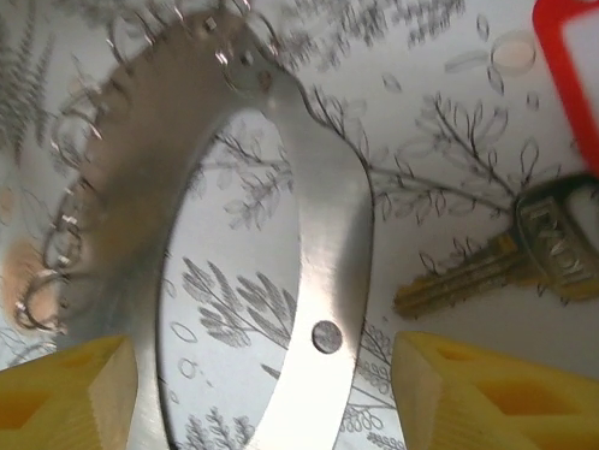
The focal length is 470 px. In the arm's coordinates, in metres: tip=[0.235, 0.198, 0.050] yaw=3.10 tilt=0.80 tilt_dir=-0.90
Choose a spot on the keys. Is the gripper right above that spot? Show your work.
Keys: at (550, 242)
Where the gripper would land: (340, 326)
Offset right in the picture ≈ 0.049 m
Offset up in the picture ≈ 0.021 m
Picture right, in the arm's axes = (cos(yaw), sin(yaw)) = (cos(3.10), sin(3.10)) = (-0.999, 0.042)
Picture up, in the arm's axes = (-sin(yaw), cos(yaw)) = (-0.042, -0.999)
Move = offset right × picture right + offset up × picture up = 0.049 × (-0.999, 0.042) + 0.021 × (-0.042, -0.999) = (-0.050, -0.019) m
Target = tip + move = (0.235, 0.198) + (-0.050, -0.019) = (0.185, 0.179) m
Length of the move = √((-0.050)² + (-0.019)²) = 0.053 m
Lined up (within 0.02 m)? 0.053 ≥ 0.02, so no
